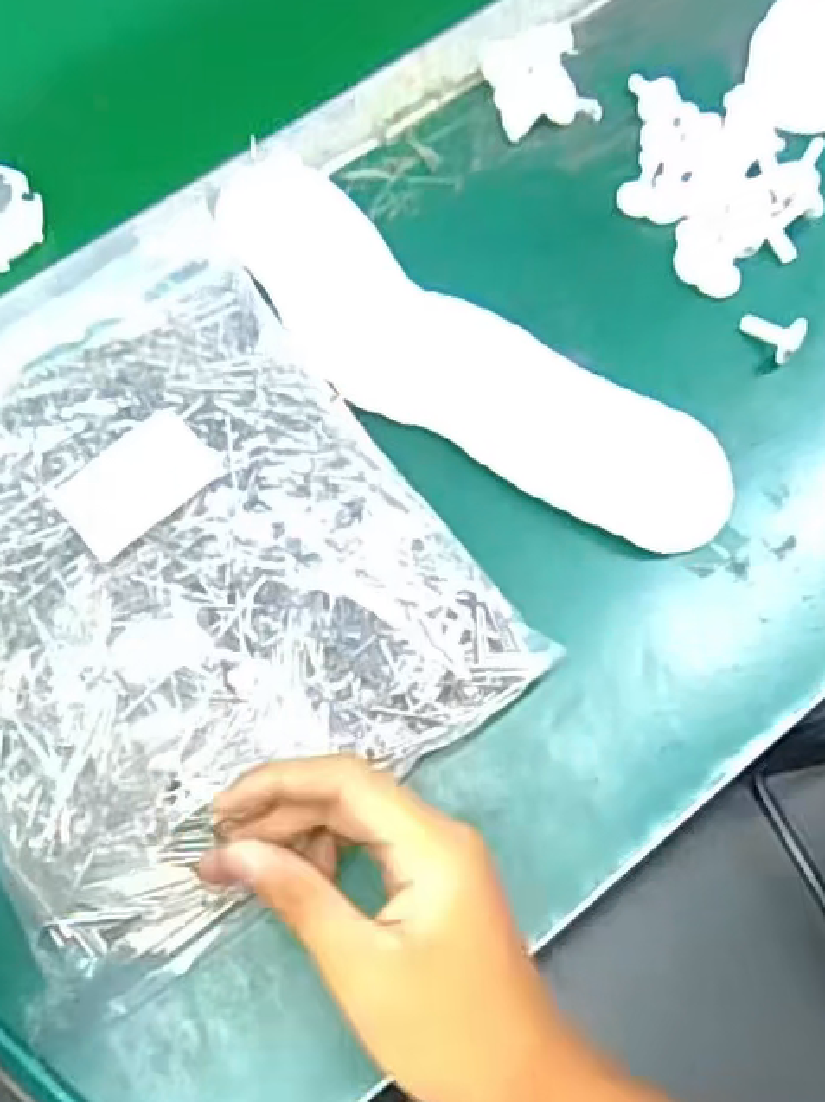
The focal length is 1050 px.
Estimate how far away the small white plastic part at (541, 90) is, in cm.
55.7
